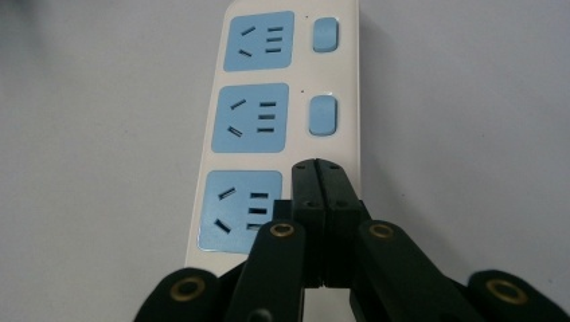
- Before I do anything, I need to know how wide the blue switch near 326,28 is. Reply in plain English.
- Measured across, the blue switch near 326,28 comes to 1.1cm.
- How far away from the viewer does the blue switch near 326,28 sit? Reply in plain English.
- The blue switch near 326,28 has a depth from the camera of 13.7cm.
